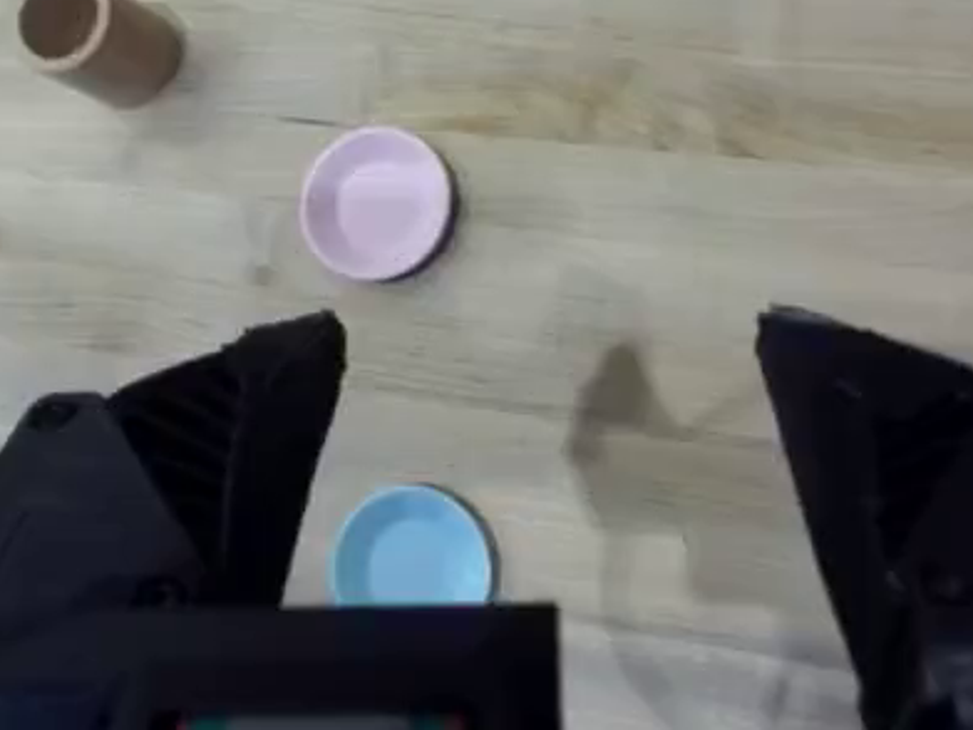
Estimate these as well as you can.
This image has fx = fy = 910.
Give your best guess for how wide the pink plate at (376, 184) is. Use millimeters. Close to 79 millimeters.
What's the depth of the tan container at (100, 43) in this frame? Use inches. Maybe 17.7 inches.
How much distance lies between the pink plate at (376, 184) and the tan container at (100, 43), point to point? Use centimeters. Best guess: 15.1 centimeters.
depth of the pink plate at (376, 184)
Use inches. It's 18.3 inches away.
